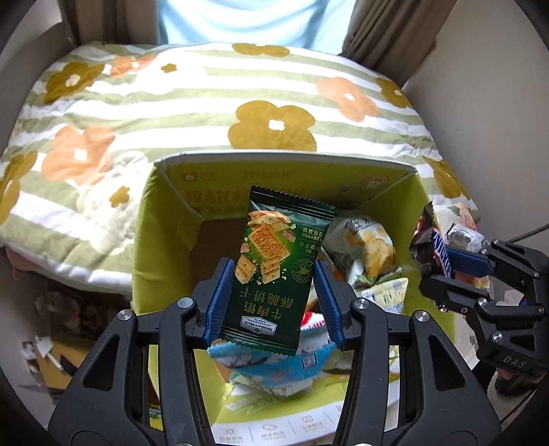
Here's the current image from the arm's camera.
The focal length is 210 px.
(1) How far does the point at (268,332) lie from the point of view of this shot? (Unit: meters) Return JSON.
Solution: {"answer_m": 0.110}
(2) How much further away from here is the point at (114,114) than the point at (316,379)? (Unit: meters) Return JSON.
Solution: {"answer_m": 0.299}
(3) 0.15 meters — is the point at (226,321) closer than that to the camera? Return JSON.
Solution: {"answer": true}
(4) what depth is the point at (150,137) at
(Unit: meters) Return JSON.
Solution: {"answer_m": 0.496}
